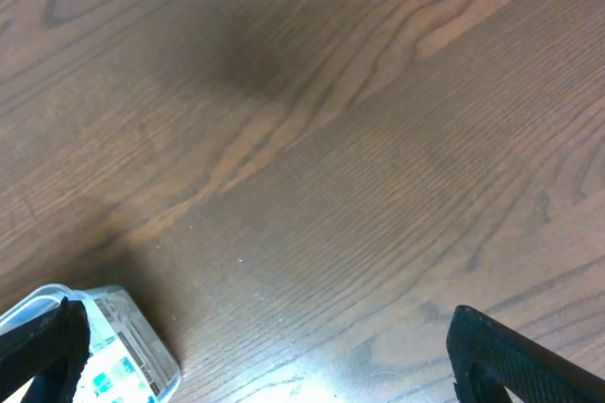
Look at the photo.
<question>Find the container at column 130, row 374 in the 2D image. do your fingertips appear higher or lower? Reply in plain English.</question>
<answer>In the 2D image, the fingertips appear higher than the container at column 130, row 374.</answer>
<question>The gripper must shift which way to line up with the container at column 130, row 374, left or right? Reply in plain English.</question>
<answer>The container lies to the gripper's left.</answer>
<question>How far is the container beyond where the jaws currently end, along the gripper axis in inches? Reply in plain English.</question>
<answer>Depth-wise, along the approach, the container lies in front of the fingers by 4.8 inches.</answer>
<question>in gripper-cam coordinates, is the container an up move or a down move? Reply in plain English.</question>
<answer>To aim directly at the container, the end effector must shift, in its own camera frame, down.</answer>
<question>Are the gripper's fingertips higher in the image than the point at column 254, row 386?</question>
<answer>Yes.</answer>
